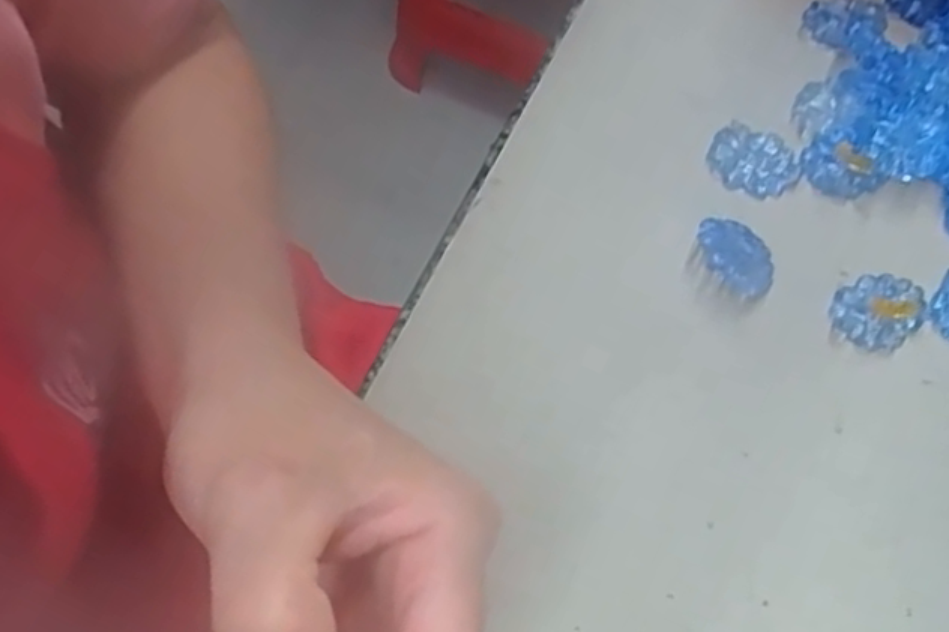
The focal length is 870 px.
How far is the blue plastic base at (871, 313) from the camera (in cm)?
34.2
